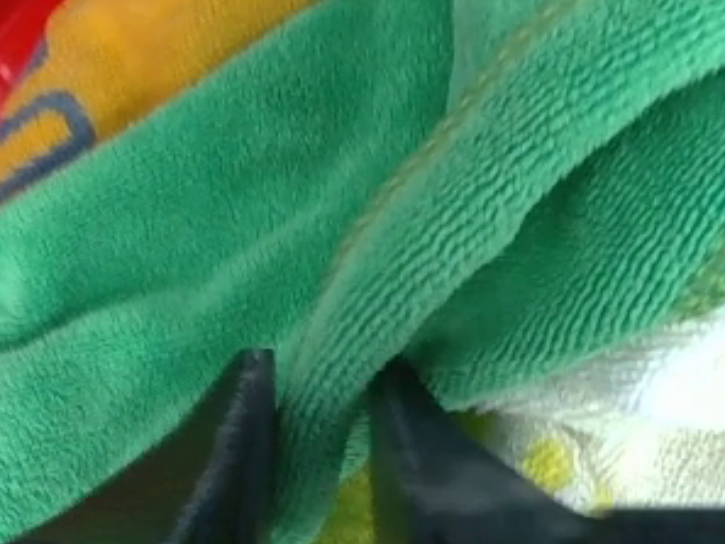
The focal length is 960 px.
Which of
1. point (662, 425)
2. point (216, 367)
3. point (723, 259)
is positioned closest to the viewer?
point (723, 259)

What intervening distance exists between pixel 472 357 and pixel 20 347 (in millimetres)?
95

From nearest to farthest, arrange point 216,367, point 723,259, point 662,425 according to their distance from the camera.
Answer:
1. point 723,259
2. point 662,425
3. point 216,367

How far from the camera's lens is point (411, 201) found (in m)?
0.117

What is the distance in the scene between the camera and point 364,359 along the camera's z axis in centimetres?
12.2

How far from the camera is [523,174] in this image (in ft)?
0.365

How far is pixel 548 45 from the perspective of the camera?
0.112 metres

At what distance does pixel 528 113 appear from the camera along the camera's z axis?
11.1 centimetres

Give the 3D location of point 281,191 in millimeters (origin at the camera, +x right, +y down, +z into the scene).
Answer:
(-15, -15, 176)

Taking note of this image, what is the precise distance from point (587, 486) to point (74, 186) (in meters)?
0.105

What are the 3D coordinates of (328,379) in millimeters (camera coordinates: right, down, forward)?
(-4, 14, 124)

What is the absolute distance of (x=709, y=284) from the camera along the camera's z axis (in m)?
0.107

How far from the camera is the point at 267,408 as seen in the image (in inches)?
5.02

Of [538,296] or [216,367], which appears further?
[216,367]

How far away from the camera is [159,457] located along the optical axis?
10.3 cm

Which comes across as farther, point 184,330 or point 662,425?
point 184,330

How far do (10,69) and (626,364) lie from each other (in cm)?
16.6

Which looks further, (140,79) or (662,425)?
(140,79)

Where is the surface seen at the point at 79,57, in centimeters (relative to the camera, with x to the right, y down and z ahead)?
(-5.8, -4.4, 19.4)

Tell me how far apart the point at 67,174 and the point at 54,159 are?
0.017 metres

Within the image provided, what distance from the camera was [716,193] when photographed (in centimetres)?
10.6
